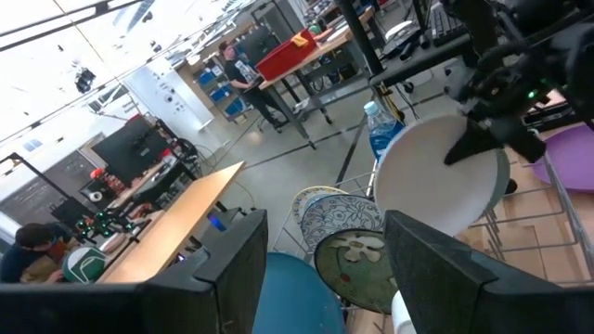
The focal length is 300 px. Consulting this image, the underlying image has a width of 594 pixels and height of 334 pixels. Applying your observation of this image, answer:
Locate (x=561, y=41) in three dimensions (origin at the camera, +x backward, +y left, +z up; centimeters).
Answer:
(-32.8, -28.8, 14.2)

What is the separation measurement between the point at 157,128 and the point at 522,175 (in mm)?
2988

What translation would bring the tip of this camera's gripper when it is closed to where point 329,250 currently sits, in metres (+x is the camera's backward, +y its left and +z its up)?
(-0.412, -0.042, -0.120)

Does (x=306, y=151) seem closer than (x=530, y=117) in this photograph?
No

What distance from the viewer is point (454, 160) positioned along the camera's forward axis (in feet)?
1.485

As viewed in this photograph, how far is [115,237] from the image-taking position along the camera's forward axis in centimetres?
256.0

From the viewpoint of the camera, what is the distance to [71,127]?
3.866 m

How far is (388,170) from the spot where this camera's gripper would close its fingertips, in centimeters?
37.2

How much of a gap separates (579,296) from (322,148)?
3.478 meters

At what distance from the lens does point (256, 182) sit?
3891mm

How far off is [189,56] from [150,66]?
652 millimetres

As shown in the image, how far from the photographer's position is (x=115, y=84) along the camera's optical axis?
424.6 cm

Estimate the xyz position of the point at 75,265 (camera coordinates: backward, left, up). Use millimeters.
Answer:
(-2014, 1518, -650)

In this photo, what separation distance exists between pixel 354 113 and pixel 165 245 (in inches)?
102.25

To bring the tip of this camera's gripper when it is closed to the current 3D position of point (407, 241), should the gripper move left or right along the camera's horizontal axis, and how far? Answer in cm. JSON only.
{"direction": "right", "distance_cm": 2.1}

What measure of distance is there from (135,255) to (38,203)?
1482mm

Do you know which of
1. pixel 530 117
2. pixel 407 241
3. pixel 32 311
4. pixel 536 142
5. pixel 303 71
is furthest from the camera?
pixel 303 71

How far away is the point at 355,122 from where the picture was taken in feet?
11.329

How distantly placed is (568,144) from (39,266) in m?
3.388

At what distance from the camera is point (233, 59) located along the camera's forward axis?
4262 millimetres

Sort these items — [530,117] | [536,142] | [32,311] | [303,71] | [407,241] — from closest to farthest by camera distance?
[32,311] < [407,241] < [536,142] < [530,117] < [303,71]

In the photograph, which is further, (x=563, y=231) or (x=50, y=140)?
(x=50, y=140)

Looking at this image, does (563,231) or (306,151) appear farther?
(306,151)

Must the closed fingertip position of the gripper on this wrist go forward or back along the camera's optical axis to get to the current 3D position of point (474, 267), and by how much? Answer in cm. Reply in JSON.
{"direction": "back", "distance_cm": 4.5}

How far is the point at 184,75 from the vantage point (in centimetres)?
502.0

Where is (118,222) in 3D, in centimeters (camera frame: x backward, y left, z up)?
(-258.9, 157.4, -45.4)

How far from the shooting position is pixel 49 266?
8.201ft
